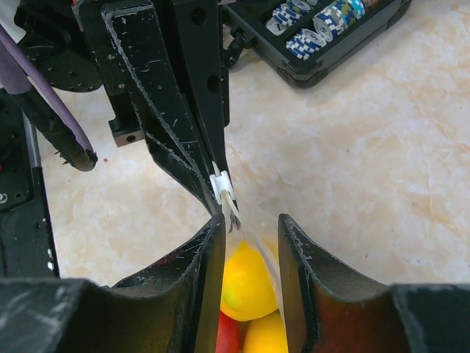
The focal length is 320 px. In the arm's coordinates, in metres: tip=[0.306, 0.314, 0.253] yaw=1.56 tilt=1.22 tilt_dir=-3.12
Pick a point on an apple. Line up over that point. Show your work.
Apple: at (228, 327)
Where the gripper would land: (272, 266)
Offset right in the image ≈ -0.032 m
Offset up in the image ≈ -0.057 m
Image right, in the arm's axes = (cos(yaw), sin(yaw)) = (cos(1.56), sin(1.56)) = (0.011, 1.000)
Image up, in the arm's axes = (-sin(yaw), cos(yaw)) = (-1.000, 0.011)
Move = offset right · image right + offset up · image up = -0.032 · (0.011, 1.000) + (-0.057) · (-1.000, 0.011) = (0.057, -0.033) m
Goal = tip + move = (0.306, 0.314) + (0.057, -0.033) = (0.363, 0.281) m
Length of the move = √(0.057² + (-0.033)²) = 0.066 m
Lined up before the move (within 0.02 m)? 0.066 ≥ 0.02, so no
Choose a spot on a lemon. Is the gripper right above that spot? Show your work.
Lemon: at (247, 297)
Where the gripper would land: (272, 266)
Offset right in the image ≈ -0.014 m
Offset up in the image ≈ -0.034 m
Image right, in the arm's axes = (cos(yaw), sin(yaw)) = (cos(1.56), sin(1.56)) = (0.011, 1.000)
Image up, in the arm's axes = (-sin(yaw), cos(yaw)) = (-1.000, 0.011)
Move = offset right · image right + offset up · image up = -0.014 · (0.011, 1.000) + (-0.034) · (-1.000, 0.011) = (0.034, -0.014) m
Goal = tip + move = (0.306, 0.314) + (0.034, -0.014) = (0.340, 0.300) m
Length of the move = √(0.034² + (-0.014)²) = 0.037 m
Lined up (within 0.02 m)? 0.037 ≥ 0.02, so no
